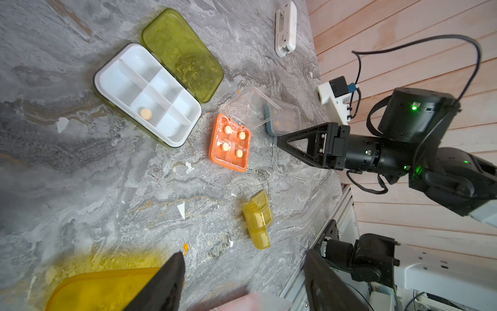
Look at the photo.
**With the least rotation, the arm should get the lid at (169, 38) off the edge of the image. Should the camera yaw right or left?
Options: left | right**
right

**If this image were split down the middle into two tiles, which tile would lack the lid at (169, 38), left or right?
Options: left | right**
right

